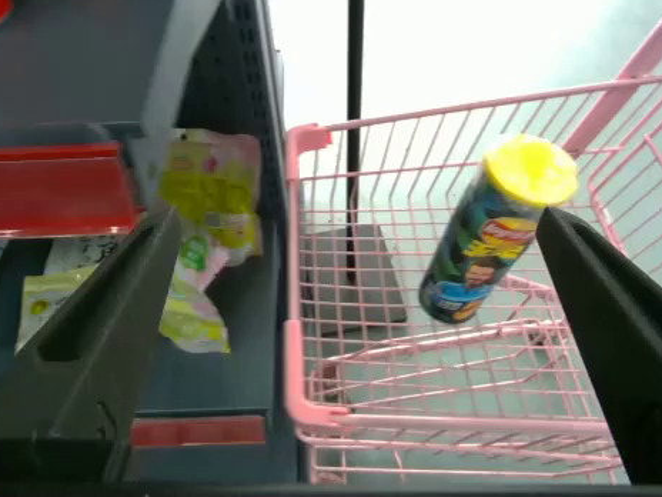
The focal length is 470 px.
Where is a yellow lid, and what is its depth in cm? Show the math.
Pixel: (531, 169)
Endpoints: (492, 150), (574, 191)
Size in pixels = √((574 − 492)² + (191 − 150)²) = 92 px
Real size ≈ 5.9 cm
Distance = focal length × real size ÷ size in pixels = 470 × 5.9 ÷ 92 = 30.1 cm
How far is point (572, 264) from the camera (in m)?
0.11
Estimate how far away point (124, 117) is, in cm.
15.9
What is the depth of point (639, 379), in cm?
8.2
